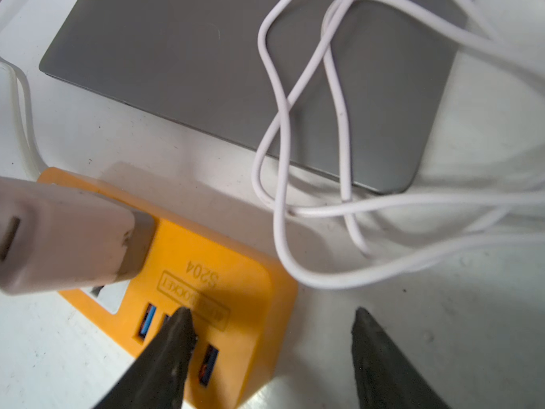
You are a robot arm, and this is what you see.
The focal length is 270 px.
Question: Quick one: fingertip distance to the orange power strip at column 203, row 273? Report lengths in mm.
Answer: About 29 mm from the orange power strip at column 203, row 273.

